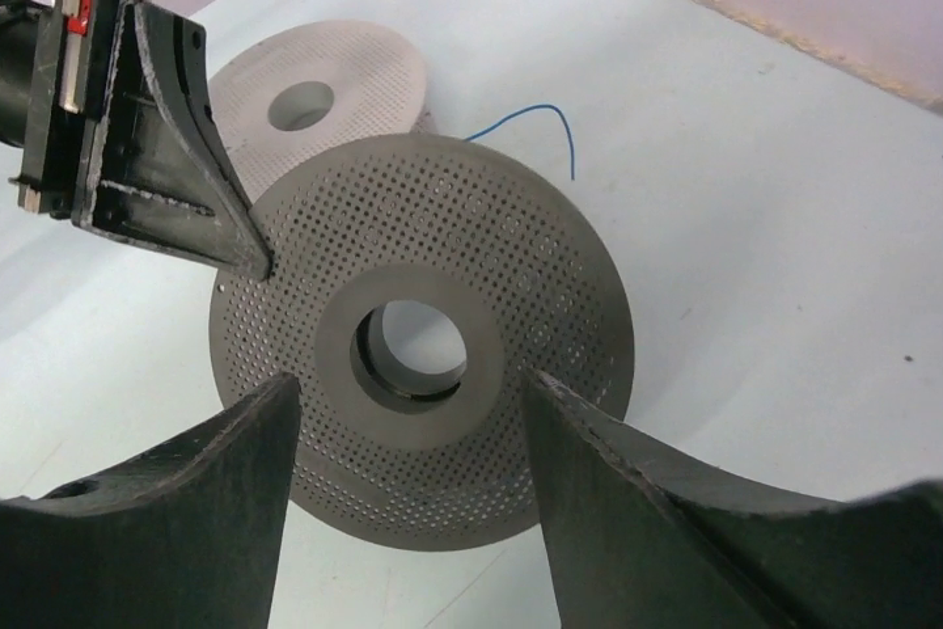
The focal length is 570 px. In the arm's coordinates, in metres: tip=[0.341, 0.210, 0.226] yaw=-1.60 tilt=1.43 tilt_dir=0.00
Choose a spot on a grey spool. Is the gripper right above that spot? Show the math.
Grey spool: pixel (409, 216)
Spot straight below the gripper: (469, 502)
Gap right in the image: about -0.011 m
Gap up in the image: about 0.100 m
Image right, in the arm's axes = (cos(yaw), sin(yaw)) = (cos(-1.60), sin(-1.60)) = (-0.029, -1.000)
Image up, in the arm's axes = (-sin(yaw), cos(yaw)) = (1.000, -0.029)
Move = gap right * image right + gap up * image up = -0.011 * (-0.029, -1.000) + 0.100 * (1.000, -0.029) = (0.100, 0.008) m
Target = tip + move = (0.341, 0.210) + (0.100, 0.008) = (0.441, 0.218) m
Length of the move = sqrt(0.100^2 + 0.008^2) = 0.100 m
Lined up (within 0.02 m)? 0.100 >= 0.02, so no
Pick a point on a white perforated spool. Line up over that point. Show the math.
White perforated spool: pixel (351, 55)
Spot straight below the gripper: (469, 502)
Gap right in the image: about -0.076 m
Gap up in the image: about 0.348 m
Image right, in the arm's axes = (cos(yaw), sin(yaw)) = (cos(-1.60), sin(-1.60)) = (-0.029, -1.000)
Image up, in the arm's axes = (-sin(yaw), cos(yaw)) = (1.000, -0.029)
Move = gap right * image right + gap up * image up = -0.076 * (-0.029, -1.000) + 0.348 * (1.000, -0.029) = (0.350, 0.066) m
Target = tip + move = (0.341, 0.210) + (0.350, 0.066) = (0.691, 0.276) m
Length of the move = sqrt(0.350^2 + 0.066^2) = 0.356 m
Lined up before the move (within 0.02 m)? 0.356 >= 0.02, so no
